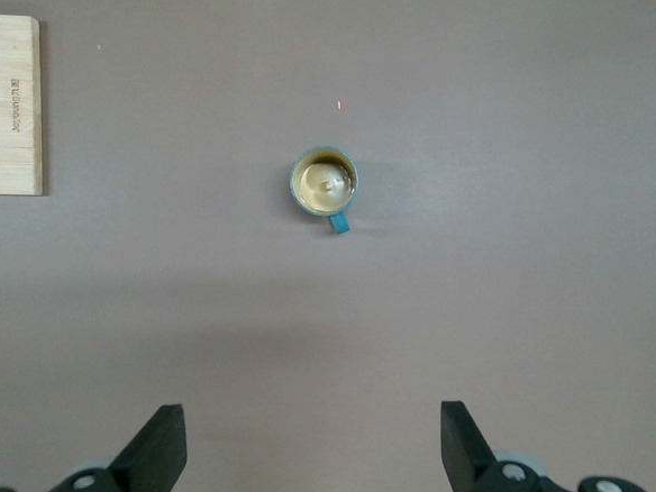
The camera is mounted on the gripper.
Question: Are the camera and the cup at (325, 183) separated by more than 30 cm?
(A) Yes
(B) No
Answer: A

Question: Are the camera and the cutting board at (8, 106) separated by more than 30 cm?
(A) No
(B) Yes
Answer: B

Question: Are the camera and the point at (215, 357) separated by more than 40 cm?
(A) Yes
(B) No
Answer: A

